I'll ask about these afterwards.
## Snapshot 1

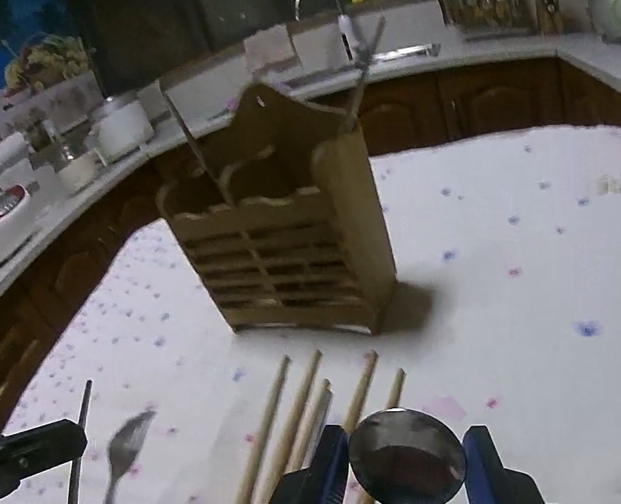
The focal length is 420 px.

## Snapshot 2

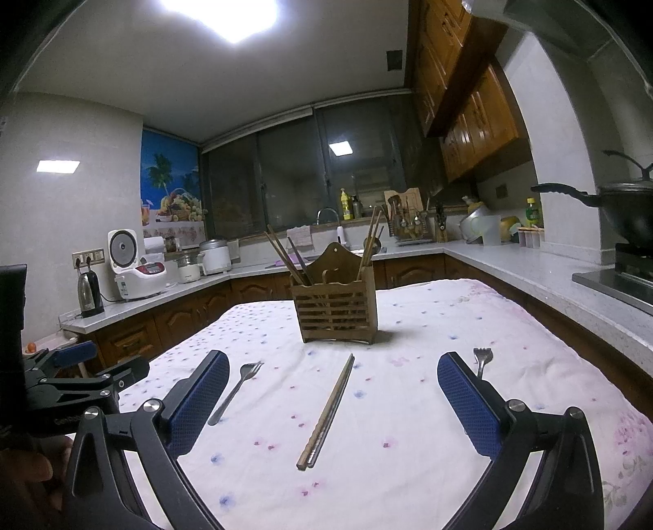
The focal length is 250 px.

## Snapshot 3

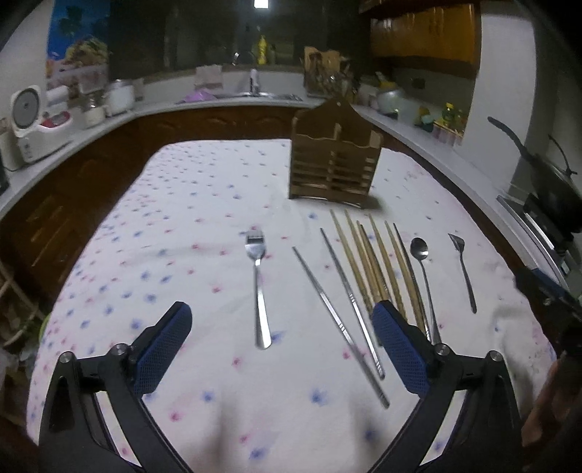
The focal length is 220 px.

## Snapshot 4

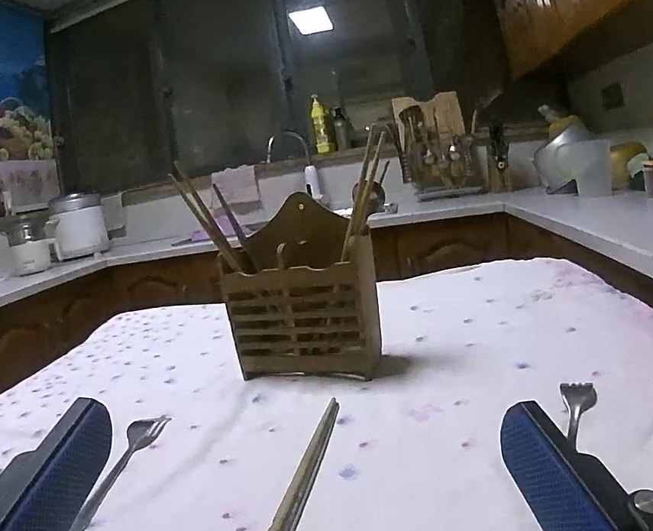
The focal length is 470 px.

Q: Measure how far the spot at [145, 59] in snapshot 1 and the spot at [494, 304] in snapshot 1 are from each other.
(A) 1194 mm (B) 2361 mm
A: B
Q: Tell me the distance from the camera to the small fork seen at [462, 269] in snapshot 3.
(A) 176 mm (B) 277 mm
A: B
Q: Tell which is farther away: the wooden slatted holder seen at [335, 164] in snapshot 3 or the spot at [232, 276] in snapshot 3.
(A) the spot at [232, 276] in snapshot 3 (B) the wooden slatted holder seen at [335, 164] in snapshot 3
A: B
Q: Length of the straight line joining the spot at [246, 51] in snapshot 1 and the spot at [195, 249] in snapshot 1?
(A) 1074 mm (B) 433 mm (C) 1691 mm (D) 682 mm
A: C
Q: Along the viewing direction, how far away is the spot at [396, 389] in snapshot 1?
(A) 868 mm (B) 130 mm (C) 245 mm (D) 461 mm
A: C
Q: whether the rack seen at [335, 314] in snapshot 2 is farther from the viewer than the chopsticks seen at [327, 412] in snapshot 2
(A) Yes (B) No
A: A
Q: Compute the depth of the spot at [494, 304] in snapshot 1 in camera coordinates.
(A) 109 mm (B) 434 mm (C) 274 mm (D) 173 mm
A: C
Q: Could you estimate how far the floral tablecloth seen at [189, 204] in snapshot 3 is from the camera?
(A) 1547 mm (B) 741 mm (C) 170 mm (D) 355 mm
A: D
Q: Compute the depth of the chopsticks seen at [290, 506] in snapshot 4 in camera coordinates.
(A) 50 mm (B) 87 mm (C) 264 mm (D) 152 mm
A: C
